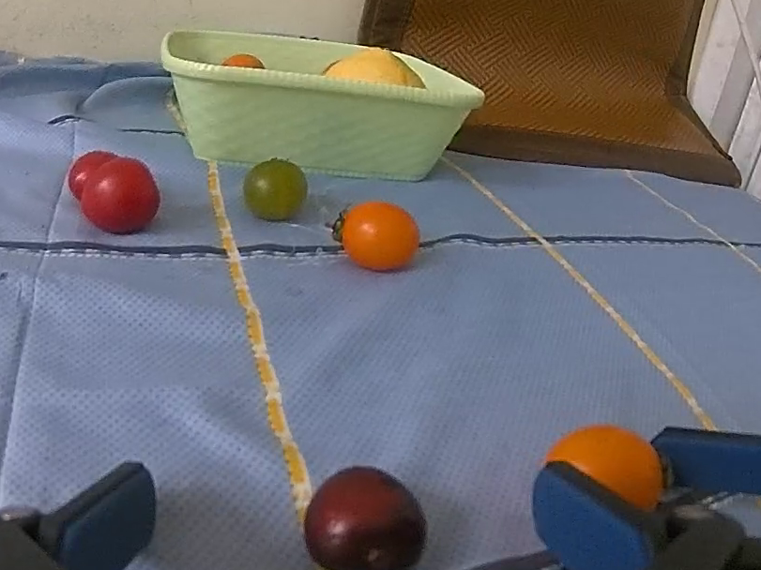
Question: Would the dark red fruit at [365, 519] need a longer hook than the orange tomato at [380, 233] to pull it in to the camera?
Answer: no

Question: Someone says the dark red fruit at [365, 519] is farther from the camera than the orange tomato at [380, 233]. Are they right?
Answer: no

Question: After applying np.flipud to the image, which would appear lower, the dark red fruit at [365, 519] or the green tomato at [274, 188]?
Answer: the green tomato

